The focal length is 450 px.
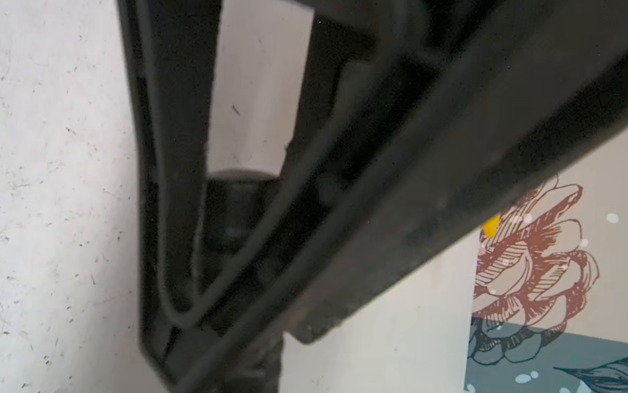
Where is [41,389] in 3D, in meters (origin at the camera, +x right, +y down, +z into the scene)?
(-0.128, 0.084, 0.186)

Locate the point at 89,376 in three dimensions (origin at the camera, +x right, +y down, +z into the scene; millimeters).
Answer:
(-113, 84, 205)

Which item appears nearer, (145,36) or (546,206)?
(145,36)

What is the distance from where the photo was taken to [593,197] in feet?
1.954

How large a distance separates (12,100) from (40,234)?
5.8 cm

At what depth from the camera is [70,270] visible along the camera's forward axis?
0.199 m

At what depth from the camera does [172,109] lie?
6.4 cm

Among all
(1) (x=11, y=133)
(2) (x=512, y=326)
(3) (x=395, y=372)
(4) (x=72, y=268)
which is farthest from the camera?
(2) (x=512, y=326)

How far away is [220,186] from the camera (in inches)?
2.85

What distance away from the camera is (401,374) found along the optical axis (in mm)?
450

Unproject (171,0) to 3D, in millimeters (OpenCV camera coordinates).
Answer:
(-20, -26, 61)

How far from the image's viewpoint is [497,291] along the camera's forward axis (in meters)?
0.621

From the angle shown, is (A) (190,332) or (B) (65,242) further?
(B) (65,242)

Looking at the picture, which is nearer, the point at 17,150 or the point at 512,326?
the point at 17,150

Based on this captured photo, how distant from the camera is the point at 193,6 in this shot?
0.213ft

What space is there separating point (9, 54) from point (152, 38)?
0.170 metres

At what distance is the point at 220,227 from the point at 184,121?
0.017m

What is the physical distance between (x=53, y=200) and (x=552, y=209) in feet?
1.925

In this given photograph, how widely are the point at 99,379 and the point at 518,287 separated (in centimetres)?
53.5

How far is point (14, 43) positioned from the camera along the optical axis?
18.1 centimetres

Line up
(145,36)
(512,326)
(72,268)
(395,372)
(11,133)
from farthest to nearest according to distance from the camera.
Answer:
(512,326), (395,372), (72,268), (11,133), (145,36)

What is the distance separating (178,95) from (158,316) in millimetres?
35

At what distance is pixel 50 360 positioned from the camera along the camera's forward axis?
0.190 metres
